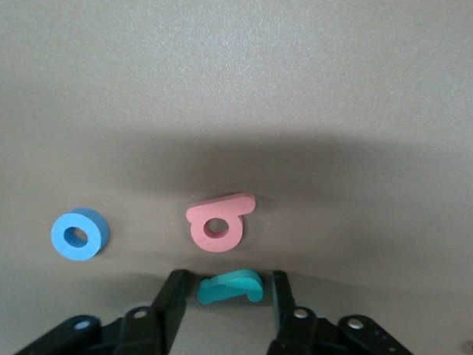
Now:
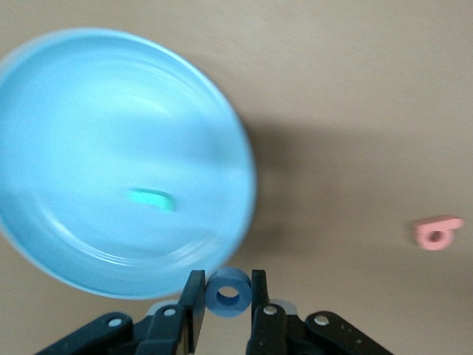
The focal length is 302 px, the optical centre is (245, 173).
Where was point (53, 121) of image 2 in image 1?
out of view
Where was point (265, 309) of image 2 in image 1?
on the gripper
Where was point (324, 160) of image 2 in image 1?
[21, 97]
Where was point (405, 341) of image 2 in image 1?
out of view
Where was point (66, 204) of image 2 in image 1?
out of view
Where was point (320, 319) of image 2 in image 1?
on the gripper
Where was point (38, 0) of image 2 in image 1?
out of view
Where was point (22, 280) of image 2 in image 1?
out of view
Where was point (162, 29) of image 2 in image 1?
out of view
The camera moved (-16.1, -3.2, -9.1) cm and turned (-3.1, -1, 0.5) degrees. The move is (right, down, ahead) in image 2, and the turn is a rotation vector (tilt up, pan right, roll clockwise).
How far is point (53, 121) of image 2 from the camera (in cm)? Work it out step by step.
Match in image 1: out of view, so can't triangulate
Depth ≈ 22.0 cm
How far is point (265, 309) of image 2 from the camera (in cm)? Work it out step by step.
Match in image 1: it moves with the camera, so can't triangulate
Depth ≈ 11.7 cm
